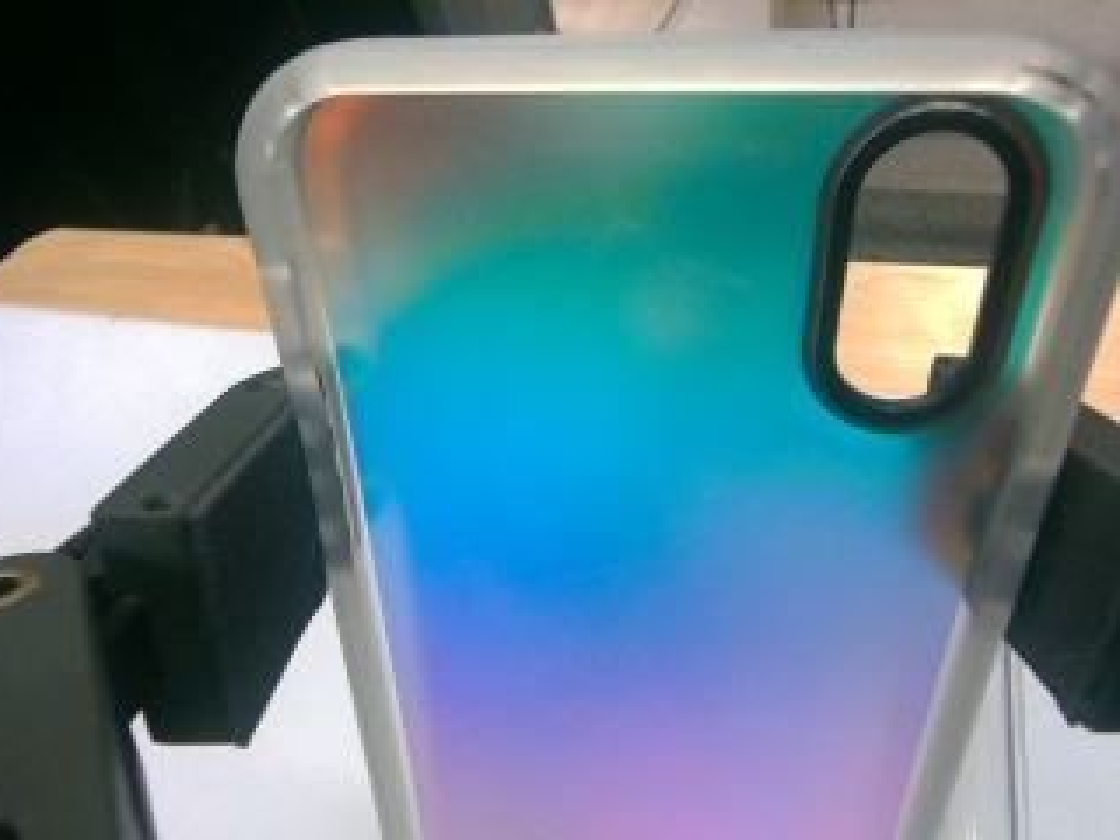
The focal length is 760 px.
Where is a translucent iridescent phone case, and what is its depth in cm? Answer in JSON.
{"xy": [673, 586], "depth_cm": 8.9}
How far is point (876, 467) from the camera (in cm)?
7.9
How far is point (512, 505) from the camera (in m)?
0.086
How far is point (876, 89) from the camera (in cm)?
6.5
